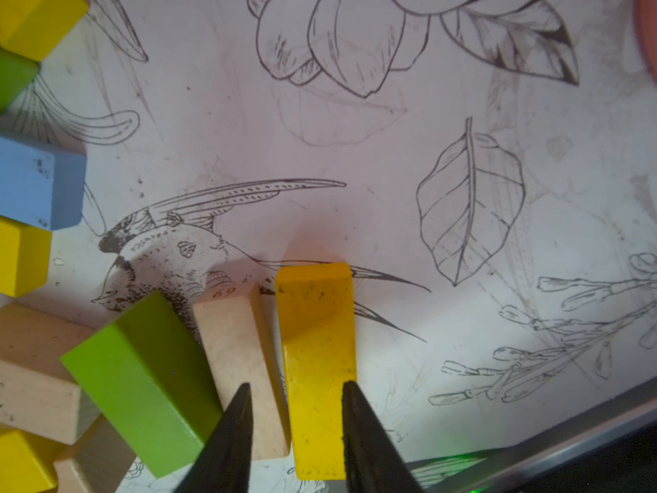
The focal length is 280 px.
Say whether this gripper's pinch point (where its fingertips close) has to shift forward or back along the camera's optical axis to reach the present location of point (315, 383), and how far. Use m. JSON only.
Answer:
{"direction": "forward", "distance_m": 0.018}

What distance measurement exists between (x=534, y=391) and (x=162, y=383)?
15.9 cm

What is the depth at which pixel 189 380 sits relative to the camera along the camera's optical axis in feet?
0.363

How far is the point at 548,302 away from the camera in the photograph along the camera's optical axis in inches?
5.00

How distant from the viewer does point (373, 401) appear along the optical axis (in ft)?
0.447

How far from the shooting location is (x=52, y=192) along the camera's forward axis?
0.092 metres

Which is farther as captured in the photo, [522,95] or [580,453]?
[580,453]

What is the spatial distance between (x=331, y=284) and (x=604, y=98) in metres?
0.113

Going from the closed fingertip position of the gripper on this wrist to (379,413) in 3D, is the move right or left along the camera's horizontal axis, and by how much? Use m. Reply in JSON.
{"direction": "right", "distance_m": 0.034}

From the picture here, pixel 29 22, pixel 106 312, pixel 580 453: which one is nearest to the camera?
pixel 29 22

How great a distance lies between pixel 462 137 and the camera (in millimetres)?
110

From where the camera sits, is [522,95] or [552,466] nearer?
[522,95]

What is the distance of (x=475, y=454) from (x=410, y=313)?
0.256ft

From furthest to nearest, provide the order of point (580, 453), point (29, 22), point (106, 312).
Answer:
1. point (580, 453)
2. point (106, 312)
3. point (29, 22)

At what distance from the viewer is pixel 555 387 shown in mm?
137

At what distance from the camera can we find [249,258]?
0.382ft

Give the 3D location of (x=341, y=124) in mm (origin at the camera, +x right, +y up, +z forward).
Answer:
(4, 43, 106)

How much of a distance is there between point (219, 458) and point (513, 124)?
13.6cm

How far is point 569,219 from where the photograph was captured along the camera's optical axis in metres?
0.119

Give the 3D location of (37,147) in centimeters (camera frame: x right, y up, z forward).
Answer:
(-10.7, 3.4, 8.9)

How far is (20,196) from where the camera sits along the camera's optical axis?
9.2cm

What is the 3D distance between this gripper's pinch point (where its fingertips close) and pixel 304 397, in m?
0.021

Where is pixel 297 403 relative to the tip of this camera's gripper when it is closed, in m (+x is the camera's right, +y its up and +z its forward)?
(-0.003, -0.012, 0.020)

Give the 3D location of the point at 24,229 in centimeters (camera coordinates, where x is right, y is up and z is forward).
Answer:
(-12.2, 0.6, 9.7)

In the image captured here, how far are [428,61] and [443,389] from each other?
12.8 cm
